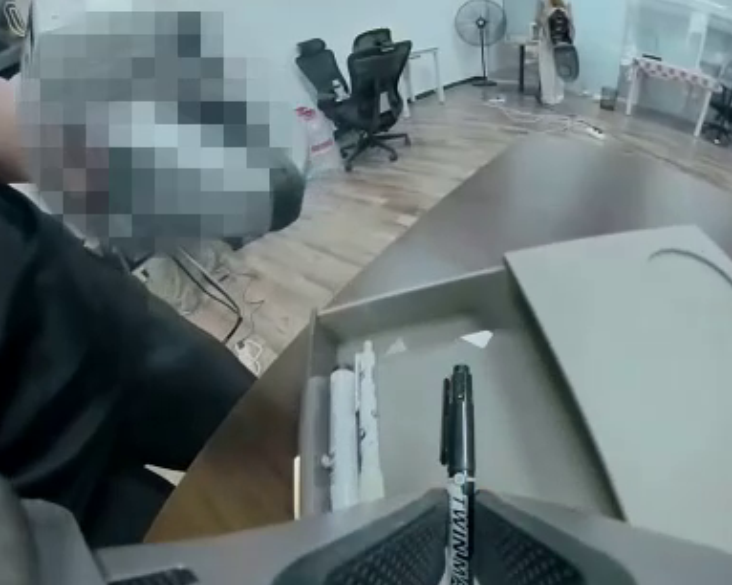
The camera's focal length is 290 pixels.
Less than 6 cm from the camera: is that where the grey sliding lid near x=698, y=375 is? Yes or no?
No
What is the distance between the flat grey box near x=541, y=425 and the grey sliding lid near x=698, y=375, measured point to point?
9.2 cm
How far off is the point at x=404, y=486 from whoever took this picture?
13.9 cm
